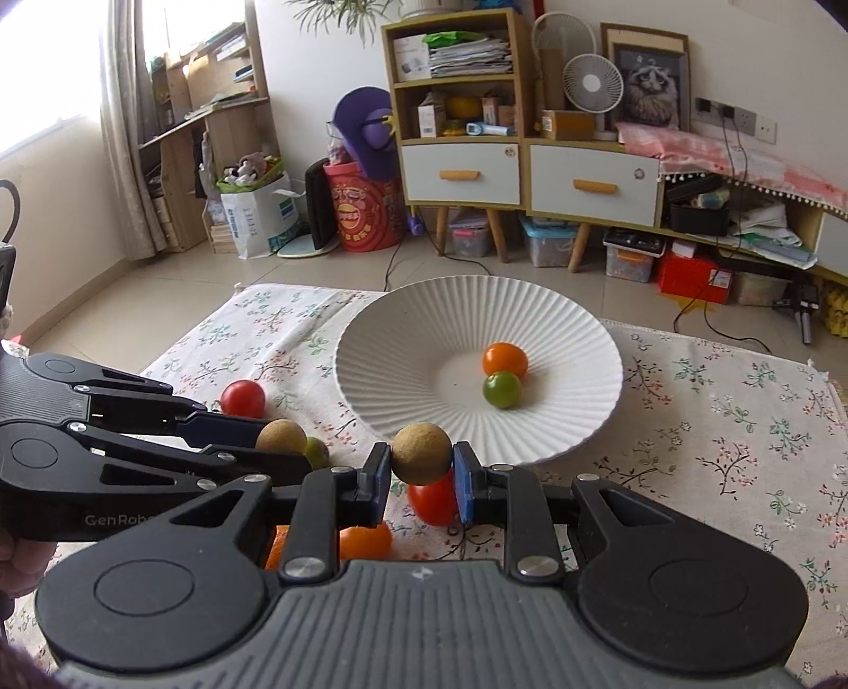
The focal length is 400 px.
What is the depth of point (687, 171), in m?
0.752
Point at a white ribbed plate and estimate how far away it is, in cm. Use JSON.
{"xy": [411, 352], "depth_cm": 31.5}
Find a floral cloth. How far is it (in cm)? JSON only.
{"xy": [731, 436], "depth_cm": 22.6}
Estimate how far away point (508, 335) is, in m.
0.328
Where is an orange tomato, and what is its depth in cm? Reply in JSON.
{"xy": [502, 355], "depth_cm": 28.8}
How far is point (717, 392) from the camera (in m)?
0.261
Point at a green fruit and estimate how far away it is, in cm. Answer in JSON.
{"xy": [502, 388], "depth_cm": 26.7}
